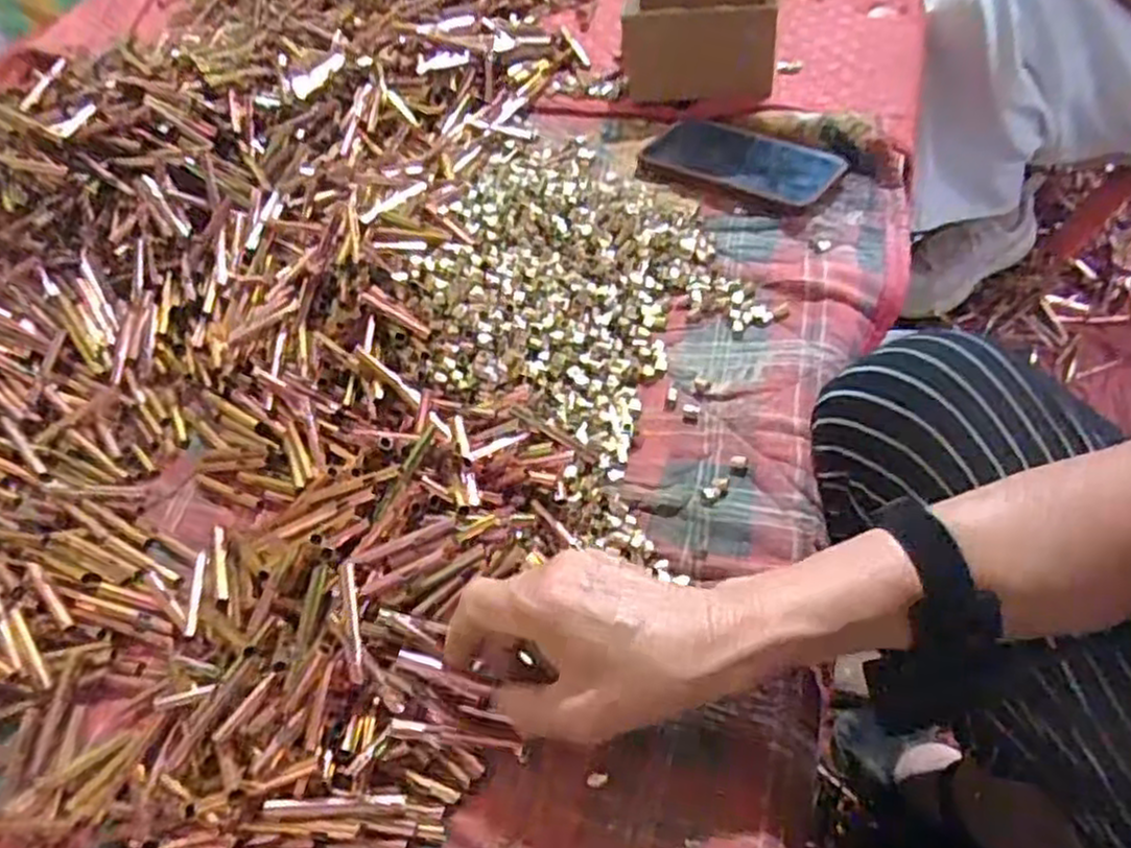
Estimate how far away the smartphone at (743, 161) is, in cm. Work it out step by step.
Opposite edges: (649, 141), (833, 188)
True size across the view: about 15.2 cm
Size in pixels = sqrt((833 - 649)^2 + (188 - 141)^2) = 190 px
Focal length: about 780 px
Depth = focal length * true size / size in pixels = 780 * 15.2 / 190 = 62.4 cm
